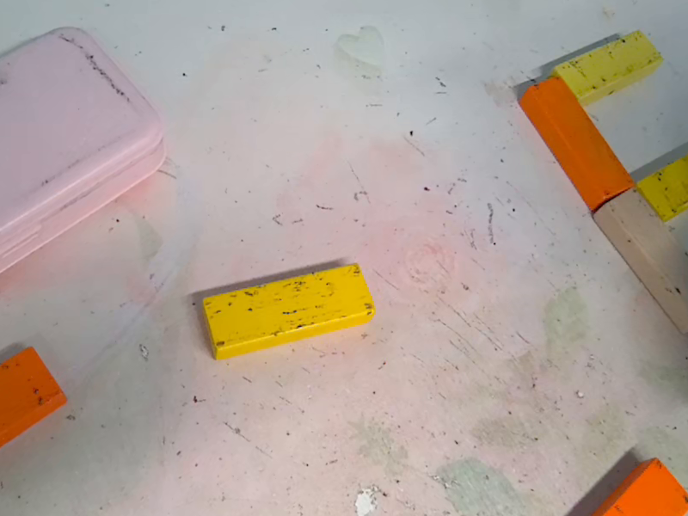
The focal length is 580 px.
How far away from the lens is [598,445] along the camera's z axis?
0.327m

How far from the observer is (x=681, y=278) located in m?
0.372

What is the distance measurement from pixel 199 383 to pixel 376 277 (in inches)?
4.59

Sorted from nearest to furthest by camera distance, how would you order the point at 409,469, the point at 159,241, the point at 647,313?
the point at 409,469
the point at 159,241
the point at 647,313

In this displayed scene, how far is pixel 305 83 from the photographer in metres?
0.390

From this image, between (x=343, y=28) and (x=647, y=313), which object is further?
(x=343, y=28)

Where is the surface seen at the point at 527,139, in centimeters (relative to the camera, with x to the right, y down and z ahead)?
(12.1, -7.0, 41.3)

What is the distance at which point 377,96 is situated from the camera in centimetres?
39.9

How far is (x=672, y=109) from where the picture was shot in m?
0.463

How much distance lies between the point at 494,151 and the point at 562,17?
0.142 m

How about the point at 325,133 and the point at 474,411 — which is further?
the point at 325,133

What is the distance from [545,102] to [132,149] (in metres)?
0.266

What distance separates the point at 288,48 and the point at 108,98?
132 mm

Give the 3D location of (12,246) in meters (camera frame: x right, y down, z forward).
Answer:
(-0.165, -0.005, 0.278)

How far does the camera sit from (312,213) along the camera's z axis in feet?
1.140

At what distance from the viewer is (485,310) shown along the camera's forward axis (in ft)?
1.136

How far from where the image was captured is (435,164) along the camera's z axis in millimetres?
385

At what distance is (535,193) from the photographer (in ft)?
1.296

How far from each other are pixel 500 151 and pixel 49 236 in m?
0.282

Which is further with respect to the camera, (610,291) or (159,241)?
(610,291)

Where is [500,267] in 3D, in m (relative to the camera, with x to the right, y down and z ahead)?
(0.093, 0.008, 0.363)

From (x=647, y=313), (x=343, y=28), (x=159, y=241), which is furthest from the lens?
(x=343, y=28)

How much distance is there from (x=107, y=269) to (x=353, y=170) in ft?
0.515
